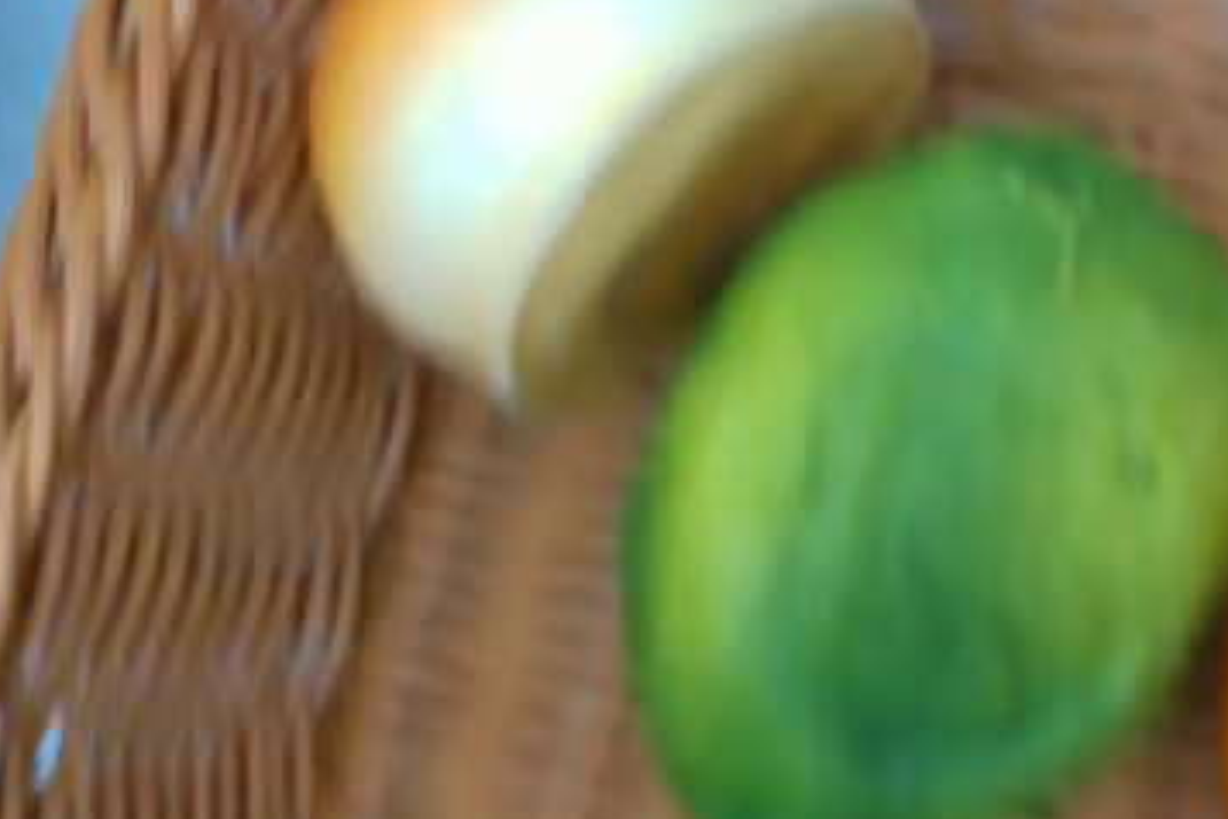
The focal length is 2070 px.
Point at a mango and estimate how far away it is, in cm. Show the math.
Pixel: (940, 483)
Edges: (680, 379), (1199, 639)
Size in pixels = √((1199 − 680)² + (639 − 379)²) = 580 px
True size ≈ 6.1 cm
Depth = focal length × true size ÷ size in pixels = 2070 × 6.1 ÷ 580 = 21.8 cm
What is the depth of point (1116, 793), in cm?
25.2
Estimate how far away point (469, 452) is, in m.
0.27
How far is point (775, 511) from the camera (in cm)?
21.0
